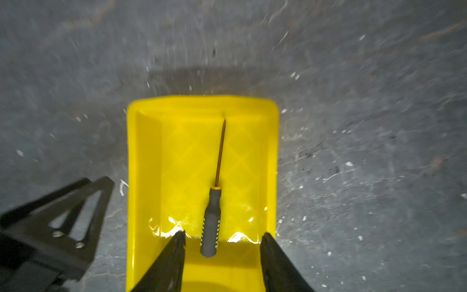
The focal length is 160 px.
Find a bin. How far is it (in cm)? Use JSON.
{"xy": [144, 164], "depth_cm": 21.6}
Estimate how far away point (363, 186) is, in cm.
24.7
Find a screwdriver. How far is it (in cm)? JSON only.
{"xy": [214, 199], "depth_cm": 24.9}
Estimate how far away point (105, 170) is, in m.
0.273
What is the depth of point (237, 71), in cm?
25.5
